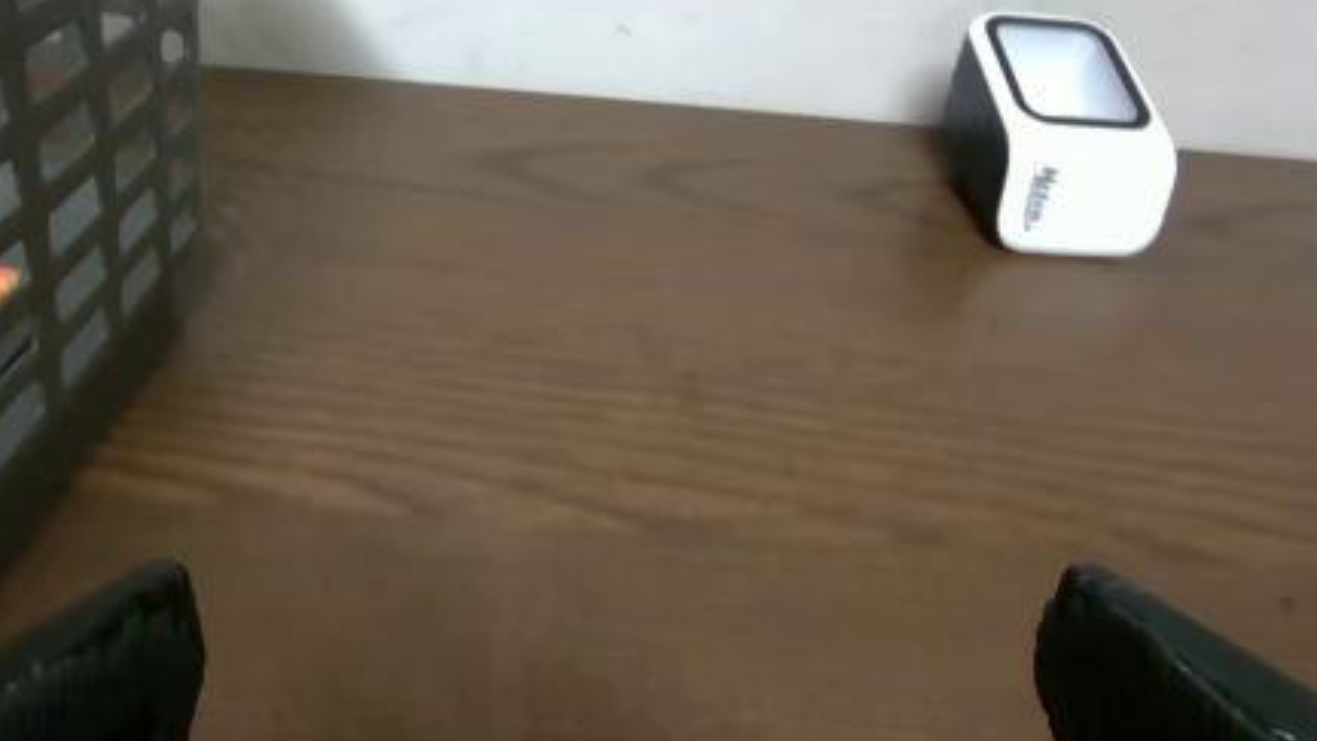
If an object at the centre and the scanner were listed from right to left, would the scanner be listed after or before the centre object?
before

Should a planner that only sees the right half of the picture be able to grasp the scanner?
yes

